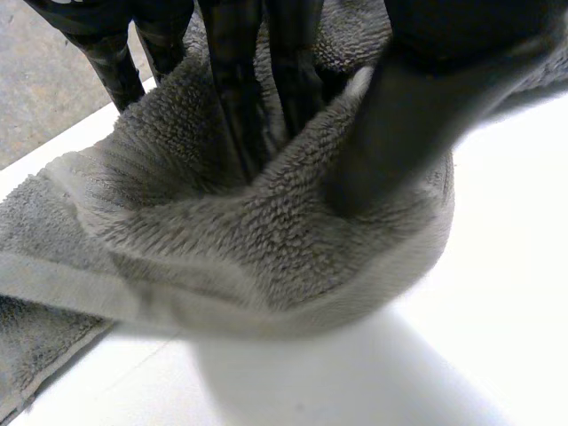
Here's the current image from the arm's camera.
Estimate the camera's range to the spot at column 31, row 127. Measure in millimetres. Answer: 532 mm
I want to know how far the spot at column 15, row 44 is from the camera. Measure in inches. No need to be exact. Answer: 19 in
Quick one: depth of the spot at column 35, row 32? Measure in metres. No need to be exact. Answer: 0.49 m
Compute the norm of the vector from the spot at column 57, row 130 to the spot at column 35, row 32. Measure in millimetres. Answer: 137 mm
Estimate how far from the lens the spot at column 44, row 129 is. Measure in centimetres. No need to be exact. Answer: 54 cm
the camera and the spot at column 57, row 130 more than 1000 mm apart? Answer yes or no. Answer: no
